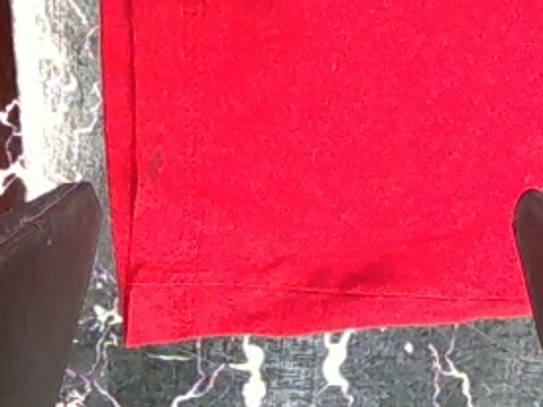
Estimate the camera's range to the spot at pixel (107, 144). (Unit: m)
It's about 0.269 meters away.
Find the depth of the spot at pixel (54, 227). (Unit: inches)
It's roughly 5.1 inches from the lens.
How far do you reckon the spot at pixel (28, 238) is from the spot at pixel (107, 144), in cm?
Best guess: 15.5 centimeters.
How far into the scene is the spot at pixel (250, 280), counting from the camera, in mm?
It's 294 millimeters away.
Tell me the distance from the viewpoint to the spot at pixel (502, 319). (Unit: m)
0.320 meters from the camera.
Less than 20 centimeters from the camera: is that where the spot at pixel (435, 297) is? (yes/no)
no
